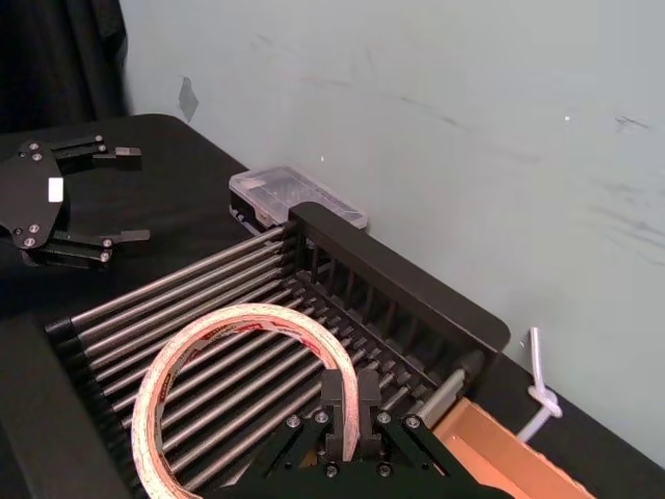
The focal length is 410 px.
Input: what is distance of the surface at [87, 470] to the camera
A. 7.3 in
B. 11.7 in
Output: A.
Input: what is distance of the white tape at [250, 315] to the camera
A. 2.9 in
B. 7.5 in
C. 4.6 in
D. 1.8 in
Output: B.
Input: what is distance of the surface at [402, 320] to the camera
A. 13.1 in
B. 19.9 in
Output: A.
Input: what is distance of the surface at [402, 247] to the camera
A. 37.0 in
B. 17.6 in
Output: B.
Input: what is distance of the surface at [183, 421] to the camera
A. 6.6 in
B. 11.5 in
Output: B.
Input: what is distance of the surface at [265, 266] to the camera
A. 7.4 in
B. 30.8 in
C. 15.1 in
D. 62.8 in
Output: C.
